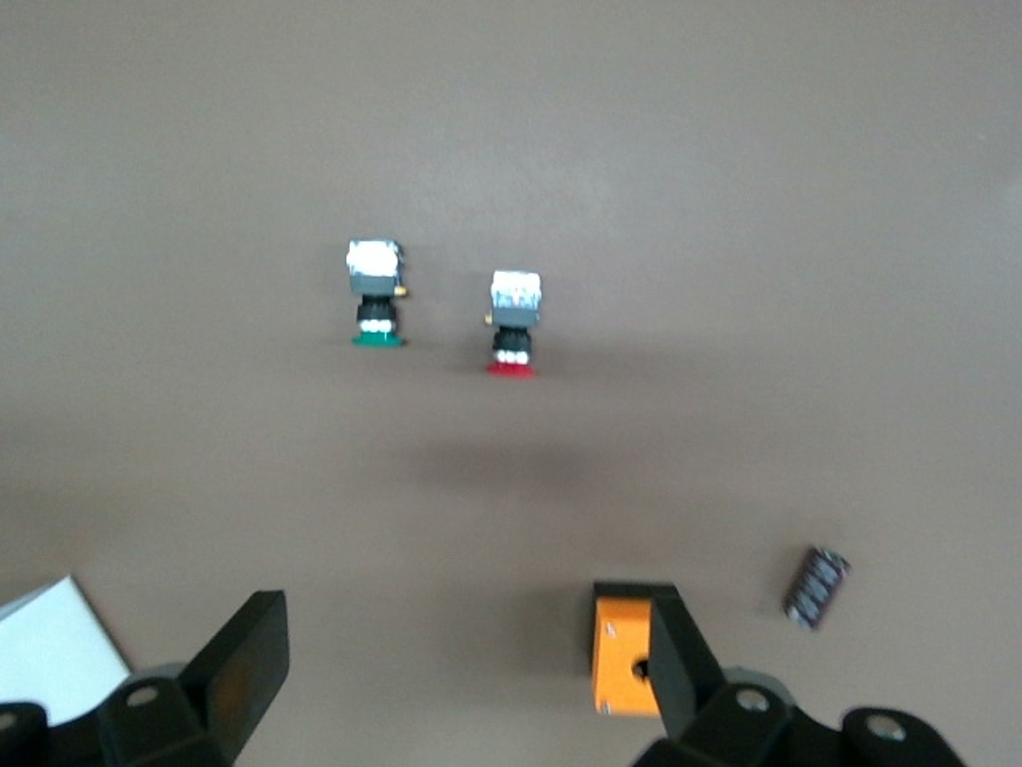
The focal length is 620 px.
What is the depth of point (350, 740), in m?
0.559
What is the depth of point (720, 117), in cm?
45.1
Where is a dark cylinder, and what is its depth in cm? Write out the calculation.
Pixel: (824, 568)
Opposite edges: (794, 621), (834, 551)
Size in the image = sqrt((834 - 794)^2 + (621 - 551)^2) = 81 px
Actual size: about 6.6 cm
Depth = focal length * actual size / size in the image = 620 * 6.6 / 81 = 50.5 cm
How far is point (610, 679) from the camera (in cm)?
47.8
